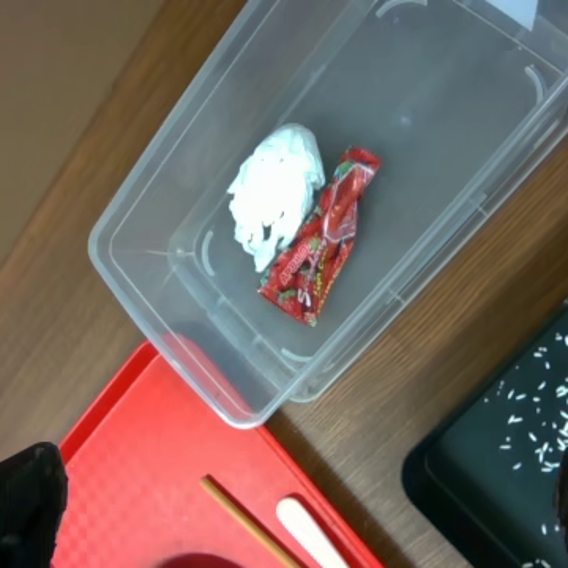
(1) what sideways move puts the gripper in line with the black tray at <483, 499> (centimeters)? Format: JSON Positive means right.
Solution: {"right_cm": 12.0}
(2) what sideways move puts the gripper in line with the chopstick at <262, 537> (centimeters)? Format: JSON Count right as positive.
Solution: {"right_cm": -3.9}
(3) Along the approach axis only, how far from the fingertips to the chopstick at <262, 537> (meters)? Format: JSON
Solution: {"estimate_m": 0.217}
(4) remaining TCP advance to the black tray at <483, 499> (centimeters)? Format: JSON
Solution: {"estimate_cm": 18.9}
